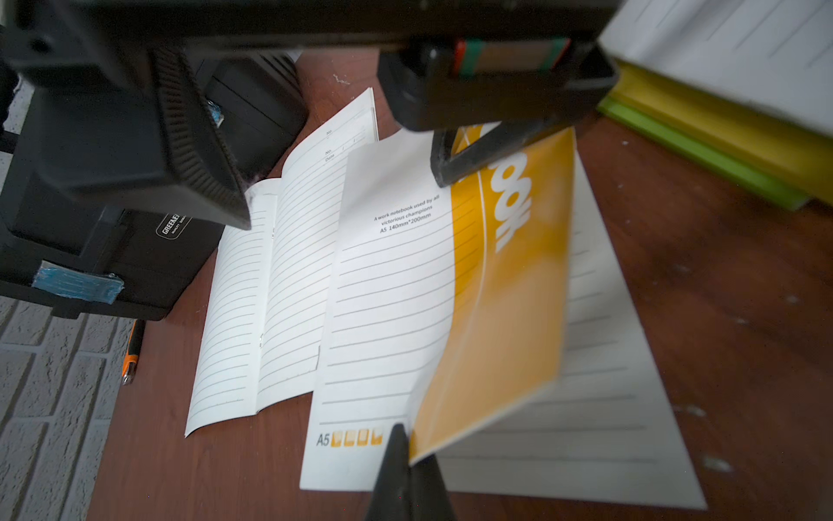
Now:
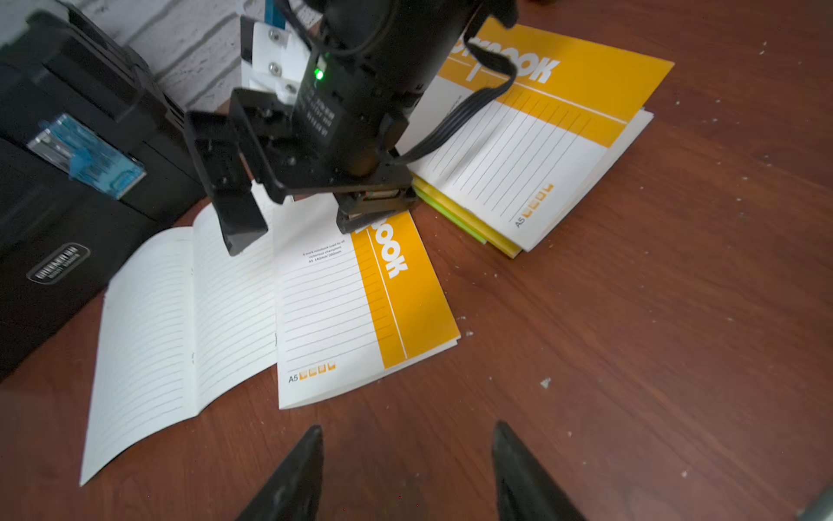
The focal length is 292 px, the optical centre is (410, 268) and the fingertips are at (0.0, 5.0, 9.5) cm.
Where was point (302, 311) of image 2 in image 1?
[353, 316]
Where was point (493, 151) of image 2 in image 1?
out of view
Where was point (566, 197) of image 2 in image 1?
out of view
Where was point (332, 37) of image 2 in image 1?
out of view
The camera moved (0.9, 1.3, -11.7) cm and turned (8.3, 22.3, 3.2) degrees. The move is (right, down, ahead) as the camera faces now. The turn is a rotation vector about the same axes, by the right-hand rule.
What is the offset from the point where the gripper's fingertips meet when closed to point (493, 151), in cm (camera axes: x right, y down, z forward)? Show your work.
Same point in image 1: out of view, so can't triangulate
Estimated depth ≈ 23.2 cm
Right of the camera ≈ 6.7 cm
Down from the camera ≈ -8.7 cm
Offset = (right, down, depth) - fingertips = (6.7, -8.7, 23.2) - (0.0, 5.0, 9.5) = (6.7, -13.7, 13.7) cm
If I closed now, would that point be between the fingertips? no
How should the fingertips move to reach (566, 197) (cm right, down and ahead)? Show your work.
Same point in image 1: out of view, so can't triangulate
Estimated depth ≈ 19.6 cm
Right of the camera ≈ 10.5 cm
Down from the camera ≈ -4.5 cm
Offset = (right, down, depth) - fingertips = (10.5, -4.5, 19.6) - (0.0, 5.0, 9.5) = (10.5, -9.5, 10.1) cm
If I closed now, would that point be between the fingertips? no
